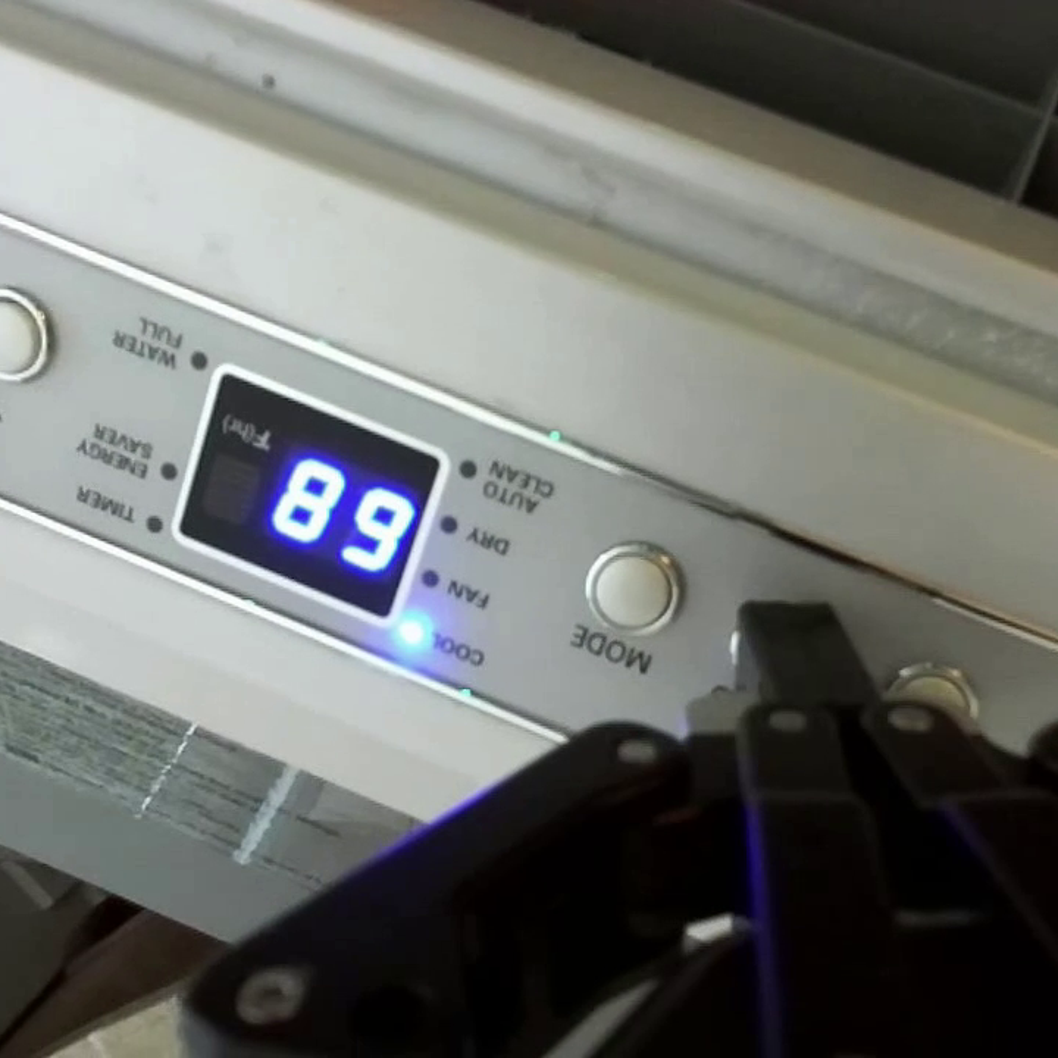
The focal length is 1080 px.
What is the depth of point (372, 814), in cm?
23.0
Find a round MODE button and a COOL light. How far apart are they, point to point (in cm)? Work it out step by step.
Round MODE button: pixel (635, 588), depth: about 17.6 cm
COOL light: pixel (409, 634), depth: about 18.5 cm
Difference in the image plane: about 3.9 cm
Depth difference = 18.5 - 17.6 = 0.9 cm
Straight-line distance = sqrt(difference in the image plane^2 + depth difference^2) = sqrt(3.9^2 + 0.9^2) = 4.0 cm
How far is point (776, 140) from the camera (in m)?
0.182
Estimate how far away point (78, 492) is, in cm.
18.8
